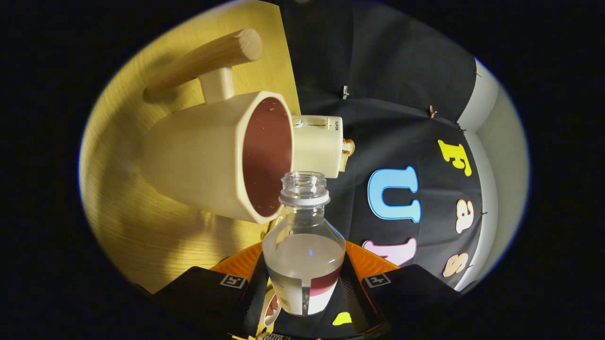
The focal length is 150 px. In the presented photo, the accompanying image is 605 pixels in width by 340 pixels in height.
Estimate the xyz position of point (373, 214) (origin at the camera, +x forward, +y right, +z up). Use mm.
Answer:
(632, 301, -199)

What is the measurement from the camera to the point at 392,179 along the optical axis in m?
0.698

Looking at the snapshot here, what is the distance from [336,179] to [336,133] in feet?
1.317

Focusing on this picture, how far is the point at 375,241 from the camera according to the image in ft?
1.891

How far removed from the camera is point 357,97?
92.4 cm

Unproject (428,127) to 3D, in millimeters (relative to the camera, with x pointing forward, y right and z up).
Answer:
(846, 924, 426)

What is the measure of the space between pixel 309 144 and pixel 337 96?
834 mm

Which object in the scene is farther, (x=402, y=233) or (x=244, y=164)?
(x=402, y=233)

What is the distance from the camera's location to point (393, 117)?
2.916 ft

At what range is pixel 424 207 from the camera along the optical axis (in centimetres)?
61.6

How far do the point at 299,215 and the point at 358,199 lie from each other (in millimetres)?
632

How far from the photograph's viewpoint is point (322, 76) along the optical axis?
2.631 ft

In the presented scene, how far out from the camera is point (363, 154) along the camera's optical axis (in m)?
0.770

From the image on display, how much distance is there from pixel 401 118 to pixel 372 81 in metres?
0.359

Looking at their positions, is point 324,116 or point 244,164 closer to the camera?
point 244,164

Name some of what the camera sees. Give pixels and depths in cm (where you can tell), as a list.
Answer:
- cream toaster-like appliance (317, 144): 35.6 cm
- cream cup (199, 158)
- clear plastic bottle (303, 255)
- wooden table (137, 226)
- wooden handle (208, 59)

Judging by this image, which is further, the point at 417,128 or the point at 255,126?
the point at 417,128

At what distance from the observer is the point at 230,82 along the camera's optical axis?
45mm
